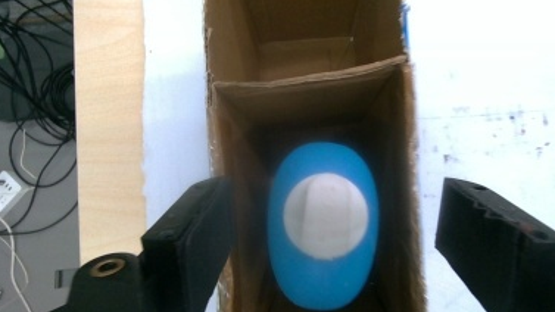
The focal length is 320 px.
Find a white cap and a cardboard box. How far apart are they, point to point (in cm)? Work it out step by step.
White cap: at (326, 208), depth ~ 12.0 cm
Cardboard box: at (320, 39), depth ~ 31.4 cm
Difference across the image ~ 14.7 cm
Depth difference = 31.4 - 12.0 = 19.4 cm
Straight-line distance = sqrt(difference across the image**2 + depth difference**2) = sqrt(14.7**2 + 19.4**2) = 24.3 cm
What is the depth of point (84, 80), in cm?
33.5
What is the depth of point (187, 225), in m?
0.073
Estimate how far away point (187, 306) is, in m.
0.071
